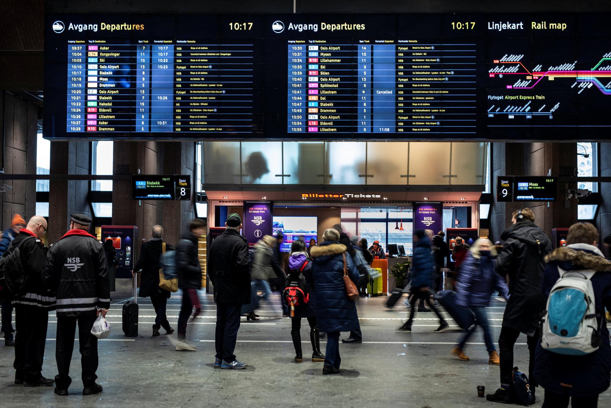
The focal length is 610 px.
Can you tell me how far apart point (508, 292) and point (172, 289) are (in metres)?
5.74

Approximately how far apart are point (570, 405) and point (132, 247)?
15050 mm

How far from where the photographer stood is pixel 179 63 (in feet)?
33.2

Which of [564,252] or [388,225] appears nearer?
[564,252]

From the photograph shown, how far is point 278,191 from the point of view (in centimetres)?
2083

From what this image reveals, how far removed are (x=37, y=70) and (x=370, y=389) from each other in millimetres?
12572

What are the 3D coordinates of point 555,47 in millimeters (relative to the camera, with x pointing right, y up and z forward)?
(4074, 2543, 9875)

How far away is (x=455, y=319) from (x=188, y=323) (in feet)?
16.8

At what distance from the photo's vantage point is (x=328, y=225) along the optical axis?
21.7 m

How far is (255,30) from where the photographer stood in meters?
10.1

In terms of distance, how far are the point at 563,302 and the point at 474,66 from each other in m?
6.77

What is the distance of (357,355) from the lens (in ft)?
27.7

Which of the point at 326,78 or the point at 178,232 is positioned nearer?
the point at 326,78

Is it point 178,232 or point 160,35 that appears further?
point 178,232

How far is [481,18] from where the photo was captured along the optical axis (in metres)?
9.98

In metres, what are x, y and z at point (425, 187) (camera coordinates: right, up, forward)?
(4.13, 0.57, 20.91)

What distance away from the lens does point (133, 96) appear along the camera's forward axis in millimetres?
10125

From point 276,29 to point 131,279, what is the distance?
1154 cm

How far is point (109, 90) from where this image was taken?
1014cm

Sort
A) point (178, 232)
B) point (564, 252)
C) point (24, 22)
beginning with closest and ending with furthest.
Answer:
point (564, 252) < point (24, 22) < point (178, 232)

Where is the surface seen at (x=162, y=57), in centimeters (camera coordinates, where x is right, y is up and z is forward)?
(-238, 244, 1012)

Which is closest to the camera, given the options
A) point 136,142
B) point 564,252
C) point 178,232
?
point 564,252

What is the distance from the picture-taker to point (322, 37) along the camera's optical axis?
1009 centimetres
